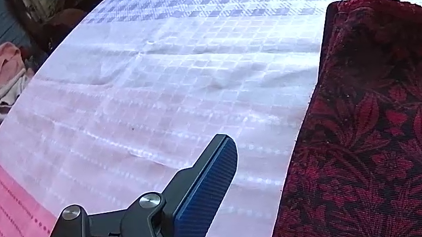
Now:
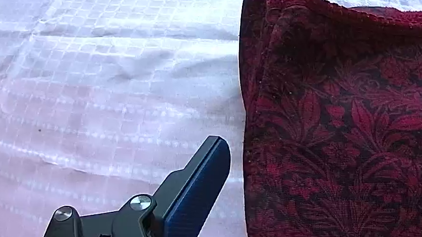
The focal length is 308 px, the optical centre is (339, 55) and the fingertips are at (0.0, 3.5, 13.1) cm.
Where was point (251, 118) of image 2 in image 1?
[305, 121]
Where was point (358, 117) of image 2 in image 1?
[420, 127]
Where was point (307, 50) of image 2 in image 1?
[372, 52]
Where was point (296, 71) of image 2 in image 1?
[357, 74]
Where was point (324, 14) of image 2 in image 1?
[392, 13]
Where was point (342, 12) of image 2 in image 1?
[414, 10]
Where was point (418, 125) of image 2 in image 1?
out of view
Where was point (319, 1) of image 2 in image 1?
[386, 0]
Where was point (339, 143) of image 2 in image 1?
[392, 152]
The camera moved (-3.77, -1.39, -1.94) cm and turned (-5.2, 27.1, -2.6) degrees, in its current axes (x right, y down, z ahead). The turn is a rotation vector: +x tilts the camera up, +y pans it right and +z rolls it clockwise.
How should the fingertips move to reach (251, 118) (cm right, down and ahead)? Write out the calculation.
Match in image 1: (305, 121)
Lens distortion: small
Corrected for the turn = (305, 121) rotated by (5.2, -27.1, 2.6) degrees = (135, 96)
Shift in x = 135 − 251 = -116 px
Pixels from centre = 135 − 339 = -204 px
Depth = (focal length × move right − pixels from centre × move ahead) / shift = (308 × (-3.77) − (-204) × (-1.94)) / (-116) = (-1161.16 − 395.76) / (-116) = -1556.92 / (-116) = 13.4 cm
Right of the camera ≈ -4.0 cm
Down from the camera ≈ 2.9 cm
Offset = (right, down, depth) − fingertips = (-4.0, 2.9, 13.4) − (0.0, 3.5, 13.1) = (-4.0, -0.6, 0.3) cm
Would closing now pinch that exact spot? maybe
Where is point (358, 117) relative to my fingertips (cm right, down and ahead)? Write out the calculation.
Match in image 1: (420, 127)
Lens distortion: small
Corrected for the turn = (420, 127) rotated by (5.2, -27.1, 2.6) degrees = (269, 97)
Shift in x = 269 − 358 = -89 px
Pixels from centre = 269 − 339 = -70 px
Depth = (focal length × move right − pixels from centre × move ahead) / shift = (308 × (-3.77) − (-70) × (-1.94)) / (-89) = (-1161.16 − 135.8) / (-89) = -1296.96 / (-89) = 14.6 cm
Right of the camera = (x − centre x) × depth / focal length = (358 − 339) × 14.6 / 308 = 0.9 cm
Down from the camera = (y − centre y) × depth / focal length = (117 − 55) × 14.6 / 308 = 2.9 cm
Offset = (right, down, depth) − fingertips = (0.9, 2.9, 14.6) − (0.0, 3.5, 13.1) = (0.9, -0.6, 1.5) cm
Would closing now pinch that exact spot? no
